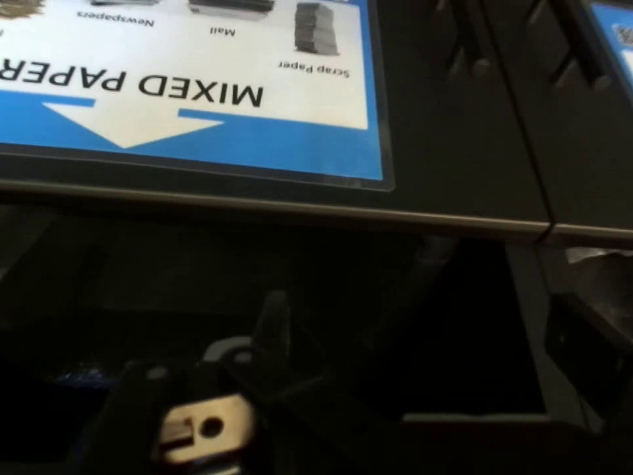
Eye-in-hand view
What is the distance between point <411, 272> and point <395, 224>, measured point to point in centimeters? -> About 10.7 centimetres apart.
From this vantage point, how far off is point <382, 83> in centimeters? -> Looks like 31.6 centimetres.
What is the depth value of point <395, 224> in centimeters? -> Approximately 26.8 centimetres.
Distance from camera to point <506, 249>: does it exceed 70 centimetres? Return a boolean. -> False
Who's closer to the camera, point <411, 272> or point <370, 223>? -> Point <370, 223> is nearer the lens.
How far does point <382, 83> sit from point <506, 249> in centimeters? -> Around 13.2 centimetres.
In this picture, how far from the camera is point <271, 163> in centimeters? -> About 26.6 centimetres from the camera.
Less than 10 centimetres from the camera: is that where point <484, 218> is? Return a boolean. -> False
